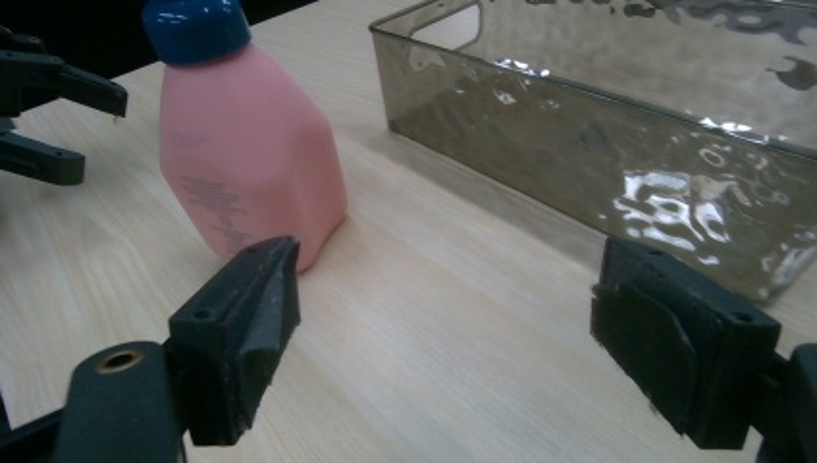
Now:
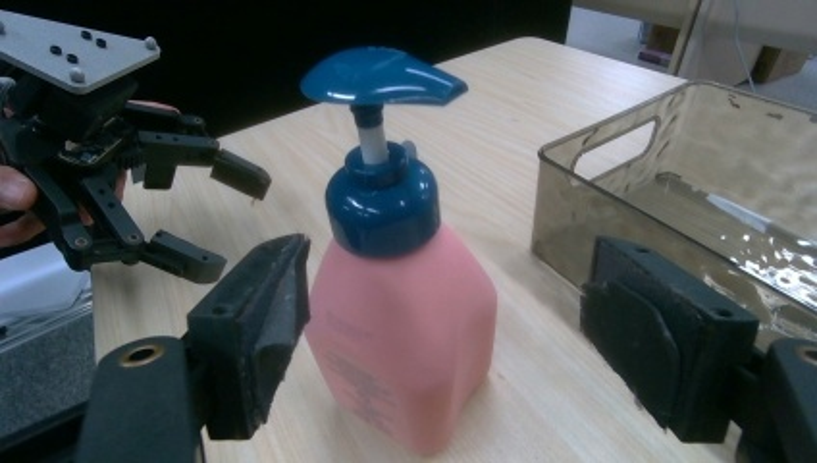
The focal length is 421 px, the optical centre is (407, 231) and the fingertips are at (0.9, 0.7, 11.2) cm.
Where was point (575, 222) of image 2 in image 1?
[424, 96]
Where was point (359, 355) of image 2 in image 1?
[202, 165]
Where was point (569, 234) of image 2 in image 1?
[421, 108]
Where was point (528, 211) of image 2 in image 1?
[379, 98]
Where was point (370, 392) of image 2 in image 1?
[226, 208]
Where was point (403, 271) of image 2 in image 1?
[221, 75]
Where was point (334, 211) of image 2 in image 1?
[151, 28]
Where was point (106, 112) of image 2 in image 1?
out of view
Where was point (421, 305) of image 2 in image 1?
[243, 106]
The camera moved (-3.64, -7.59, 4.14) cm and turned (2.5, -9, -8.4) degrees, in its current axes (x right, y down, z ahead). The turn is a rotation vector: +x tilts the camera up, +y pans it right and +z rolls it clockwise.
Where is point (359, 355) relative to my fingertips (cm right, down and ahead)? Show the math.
Match in image 1: (202, 165)
Lens distortion: small
With the camera's turn undone = (202, 165) rotated by (-2.5, 9, 8.4) degrees = (289, 164)
Parallax in y = 164 - 355 = -191 px
Pixels from centre = 164 - 231 = -67 px
Depth = (focal length * move down - pixels from centre * move ahead) / parallax = (421 * (-7.59) - (-67) * 4.14) / (-191) = (-3195.39 - (-277.38)) / (-191) = -2918.01 / (-191) = 15.3 cm
Right of the camera = (x - centre x) * depth / focal length = (359 - 407) * 15.3 / 421 = -1.7 cm
Down from the camera = (y - centre y) * depth / focal length = (355 - 231) * 15.3 / 421 = 4.5 cm
From the fingertips = (right, down, depth) - fingertips = (-1.7, 4.5, 15.3) - (0.9, 0.7, 11.2) = (-2.6, 3.8, 4.1) cm
If I closed now, would that point be between the fingertips? no
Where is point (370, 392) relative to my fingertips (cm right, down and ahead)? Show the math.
Match in image 1: (226, 208)
Lens distortion: small
With the camera's turn undone = (226, 208) rotated by (-2.5, 9, 8.4) degrees = (304, 207)
Parallax in y = 207 - 392 = -185 px
Pixels from centre = 207 - 231 = -24 px
Depth = (focal length * move down - pixels from centre * move ahead) / parallax = (421 * (-7.59) - (-24) * 4.14) / (-185) = (-3195.39 - (-99.36)) / (-185) = -3096.03 / (-185) = 16.7 cm
Right of the camera = (x - centre x) * depth / focal length = (370 - 407) * 16.7 / 421 = -1.5 cm
Down from the camera = (y - centre y) * depth / focal length = (392 - 231) * 16.7 / 421 = 6.4 cm
From the fingertips = (right, down, depth) - fingertips = (-1.5, 6.4, 16.7) - (0.9, 0.7, 11.2) = (-2.4, 5.7, 5.5) cm
If I closed now, would that point be between the fingertips? no
